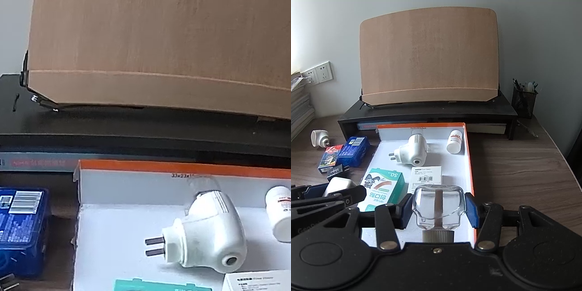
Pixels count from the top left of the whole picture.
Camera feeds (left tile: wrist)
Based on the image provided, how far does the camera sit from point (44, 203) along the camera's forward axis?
0.36 m

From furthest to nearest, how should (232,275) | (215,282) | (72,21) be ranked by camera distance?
(72,21)
(215,282)
(232,275)

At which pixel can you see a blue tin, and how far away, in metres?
(11, 229), 0.318 metres

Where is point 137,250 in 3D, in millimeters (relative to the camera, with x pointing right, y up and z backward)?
(-8, -90, -348)

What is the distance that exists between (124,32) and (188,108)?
0.11 m

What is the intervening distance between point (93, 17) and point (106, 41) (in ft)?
0.10

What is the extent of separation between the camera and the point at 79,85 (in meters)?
0.42

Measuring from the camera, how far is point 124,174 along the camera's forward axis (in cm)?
39.4

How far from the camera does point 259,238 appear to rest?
0.37m

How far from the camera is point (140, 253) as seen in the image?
13.56 inches

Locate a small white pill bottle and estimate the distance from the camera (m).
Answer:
(284, 213), 0.362 m

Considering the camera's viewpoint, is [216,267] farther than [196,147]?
No

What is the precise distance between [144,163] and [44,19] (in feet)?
0.63

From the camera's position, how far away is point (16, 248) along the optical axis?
0.30 m

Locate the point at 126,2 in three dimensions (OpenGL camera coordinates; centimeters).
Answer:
(-2.4, 15.3, -41.9)

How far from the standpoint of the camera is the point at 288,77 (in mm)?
444

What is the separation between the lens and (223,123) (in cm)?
43.2

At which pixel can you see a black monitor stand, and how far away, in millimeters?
(181, 138), 390 millimeters

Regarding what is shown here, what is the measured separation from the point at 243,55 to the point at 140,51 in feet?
0.36

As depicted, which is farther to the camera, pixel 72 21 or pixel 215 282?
pixel 72 21
